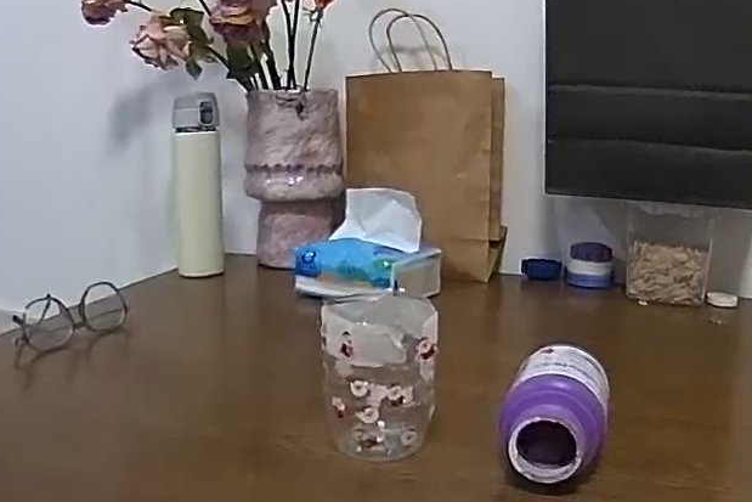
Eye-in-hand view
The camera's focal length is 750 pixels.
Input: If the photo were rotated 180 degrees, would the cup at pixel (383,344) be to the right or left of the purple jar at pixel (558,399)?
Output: right
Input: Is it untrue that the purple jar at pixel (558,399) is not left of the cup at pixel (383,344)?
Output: no
